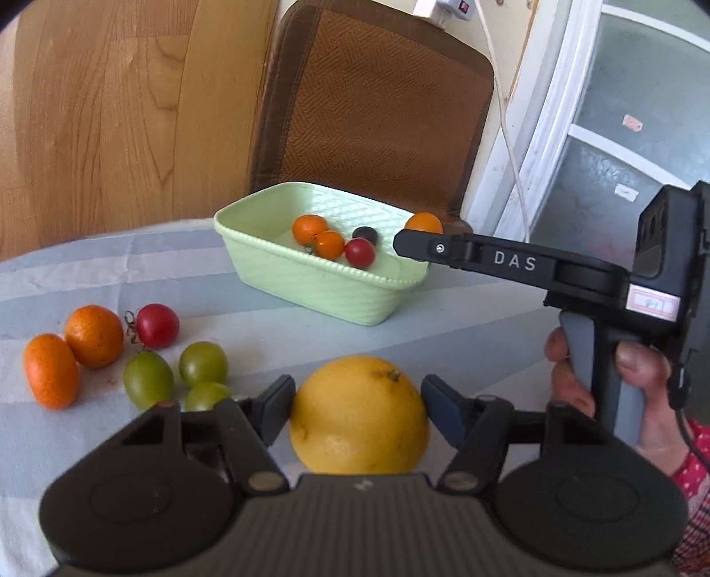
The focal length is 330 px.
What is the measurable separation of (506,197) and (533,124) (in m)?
0.155

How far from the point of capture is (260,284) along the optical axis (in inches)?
9.88

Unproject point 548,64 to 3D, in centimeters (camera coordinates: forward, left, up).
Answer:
(40.8, -33.6, 43.5)

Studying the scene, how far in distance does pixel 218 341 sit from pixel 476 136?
0.514 meters

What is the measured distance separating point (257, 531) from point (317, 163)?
39.6cm

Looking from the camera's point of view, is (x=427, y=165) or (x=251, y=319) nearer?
(x=251, y=319)

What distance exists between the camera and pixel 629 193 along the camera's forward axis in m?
0.362

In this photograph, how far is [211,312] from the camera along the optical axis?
0.219 m

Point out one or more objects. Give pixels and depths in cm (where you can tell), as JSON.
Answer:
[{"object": "pale green basket", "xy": [310, 284], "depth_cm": 22.8}, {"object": "pale blue striped cloth", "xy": [443, 328], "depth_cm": 27.2}, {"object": "wooden board", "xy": [111, 111], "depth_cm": 21.6}, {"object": "white cable", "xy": [501, 102]}, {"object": "big yellow citrus", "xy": [359, 415], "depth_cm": 11.9}, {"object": "red tomato", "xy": [359, 251], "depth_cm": 29.8}]

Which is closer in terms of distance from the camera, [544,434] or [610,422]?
[544,434]

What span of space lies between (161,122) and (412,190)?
0.368 metres

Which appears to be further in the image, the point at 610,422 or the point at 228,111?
the point at 228,111

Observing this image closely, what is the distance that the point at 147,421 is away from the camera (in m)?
0.075

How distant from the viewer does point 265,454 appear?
0.226 ft

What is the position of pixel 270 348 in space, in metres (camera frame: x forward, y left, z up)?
(0.205, 0.060, -0.028)

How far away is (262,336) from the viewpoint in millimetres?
213

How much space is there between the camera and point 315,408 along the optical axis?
0.404 feet

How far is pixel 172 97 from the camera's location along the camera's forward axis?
24.7cm
